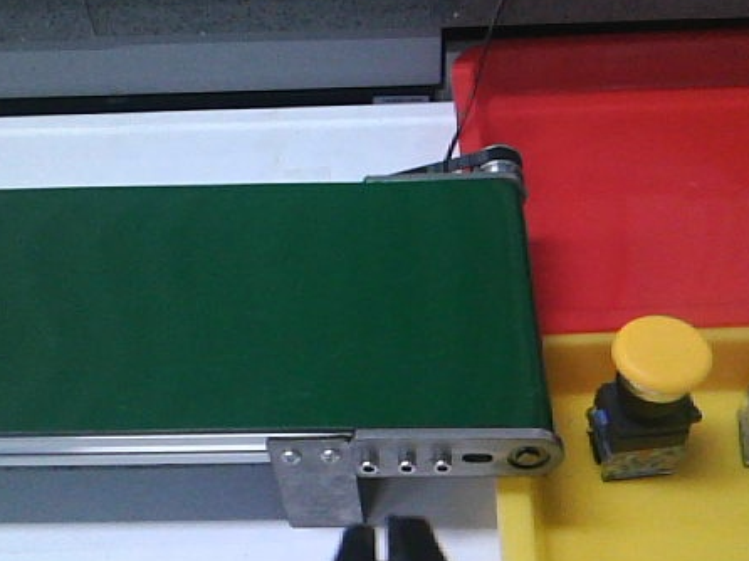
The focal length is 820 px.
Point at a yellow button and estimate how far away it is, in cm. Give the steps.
Position in the image: (659, 351)
Edge pixels: (629, 323), (693, 387)
Size in pixels = √((693 - 629)² + (387 - 323)²) = 91 px
Physical size ≈ 3.6 cm
Distance = focal length × physical size / size in pixels = 820 × 3.6 / 91 = 32.4 cm
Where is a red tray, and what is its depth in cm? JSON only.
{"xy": [726, 178], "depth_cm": 50.3}
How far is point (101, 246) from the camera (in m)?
0.387
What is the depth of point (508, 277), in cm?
36.2
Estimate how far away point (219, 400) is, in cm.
32.7
